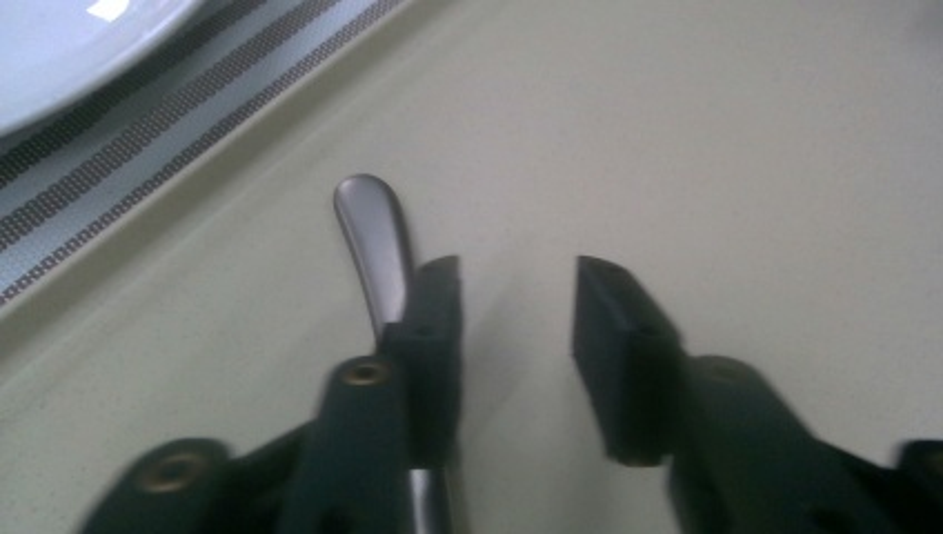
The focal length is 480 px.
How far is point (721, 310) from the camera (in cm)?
13.6
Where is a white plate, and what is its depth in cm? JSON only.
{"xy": [76, 41], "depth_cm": 17.1}
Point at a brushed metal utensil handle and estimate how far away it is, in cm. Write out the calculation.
Pixel: (368, 208)
Opposite edges: (354, 260), (409, 243)
Apparent size = sqrt((409 - 354)^2 + (260 - 243)^2) = 58 px
True size: about 1.7 cm
Depth = focal length * true size / apparent size = 480 * 1.7 / 58 = 14.1 cm
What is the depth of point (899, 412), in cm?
12.5
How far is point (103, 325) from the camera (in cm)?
13.0
